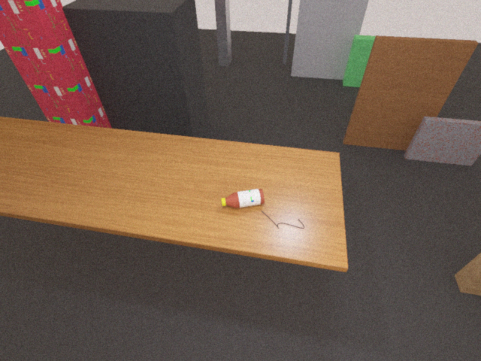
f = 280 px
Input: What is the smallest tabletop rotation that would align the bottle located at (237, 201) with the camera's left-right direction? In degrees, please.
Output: 11°.
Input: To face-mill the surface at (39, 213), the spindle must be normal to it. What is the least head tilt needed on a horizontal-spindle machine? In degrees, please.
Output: 90°.
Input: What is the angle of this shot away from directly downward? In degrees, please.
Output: 44°.
